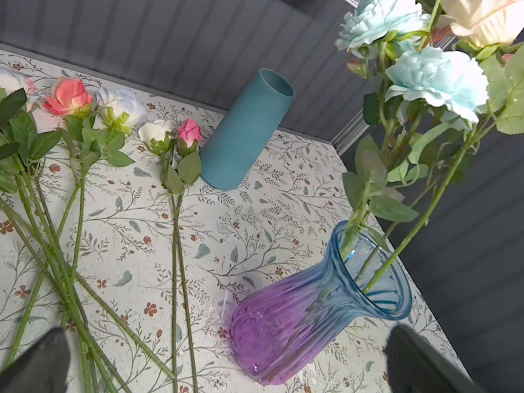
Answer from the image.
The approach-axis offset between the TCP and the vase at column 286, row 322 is 0.191 m.
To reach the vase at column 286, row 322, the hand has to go right.
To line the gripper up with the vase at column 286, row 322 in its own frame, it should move 0.070 m right and 0.234 m down.
